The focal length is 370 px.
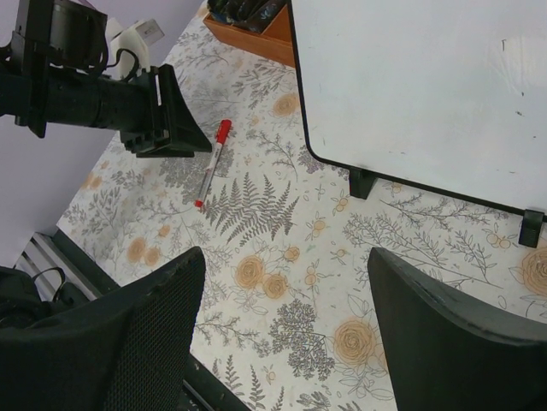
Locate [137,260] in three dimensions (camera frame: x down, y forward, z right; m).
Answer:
(0.080, 0.543, -0.197)

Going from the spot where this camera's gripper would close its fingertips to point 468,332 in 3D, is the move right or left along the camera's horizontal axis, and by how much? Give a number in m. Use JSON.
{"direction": "right", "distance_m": 0.030}

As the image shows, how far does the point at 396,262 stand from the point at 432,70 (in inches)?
8.40

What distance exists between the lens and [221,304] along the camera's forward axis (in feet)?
1.412

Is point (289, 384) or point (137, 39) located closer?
point (289, 384)

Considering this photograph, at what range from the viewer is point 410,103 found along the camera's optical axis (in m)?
0.302

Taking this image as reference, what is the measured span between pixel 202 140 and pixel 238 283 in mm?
201

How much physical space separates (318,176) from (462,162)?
6.80 inches

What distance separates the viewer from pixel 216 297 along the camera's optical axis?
0.438m

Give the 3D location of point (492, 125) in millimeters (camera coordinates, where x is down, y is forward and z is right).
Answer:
(-59, 264, 162)

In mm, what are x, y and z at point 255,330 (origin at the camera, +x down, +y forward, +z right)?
(134, 393, -19)

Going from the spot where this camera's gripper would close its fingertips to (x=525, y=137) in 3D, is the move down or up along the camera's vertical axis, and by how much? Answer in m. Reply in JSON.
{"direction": "up", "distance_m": 0.068}

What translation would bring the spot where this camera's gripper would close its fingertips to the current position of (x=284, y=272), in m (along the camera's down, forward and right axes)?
(0.053, 0.255, 0.006)

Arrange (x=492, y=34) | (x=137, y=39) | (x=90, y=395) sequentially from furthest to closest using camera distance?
1. (x=137, y=39)
2. (x=492, y=34)
3. (x=90, y=395)

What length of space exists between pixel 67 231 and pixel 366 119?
581 millimetres

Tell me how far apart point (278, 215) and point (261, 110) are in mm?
178

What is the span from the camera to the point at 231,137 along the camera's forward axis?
21.55 inches

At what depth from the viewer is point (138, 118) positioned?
44.1 centimetres

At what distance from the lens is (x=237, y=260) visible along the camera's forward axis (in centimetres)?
44.5

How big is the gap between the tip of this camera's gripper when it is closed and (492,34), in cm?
21.0

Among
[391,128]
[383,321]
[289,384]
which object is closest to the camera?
[383,321]

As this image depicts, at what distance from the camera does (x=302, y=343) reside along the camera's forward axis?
0.360 meters

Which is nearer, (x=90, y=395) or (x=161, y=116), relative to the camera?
(x=90, y=395)

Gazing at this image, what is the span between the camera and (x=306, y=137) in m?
0.412

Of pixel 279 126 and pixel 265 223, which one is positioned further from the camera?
pixel 279 126

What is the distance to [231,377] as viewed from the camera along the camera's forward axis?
38.5 cm

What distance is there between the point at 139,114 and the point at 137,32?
97mm
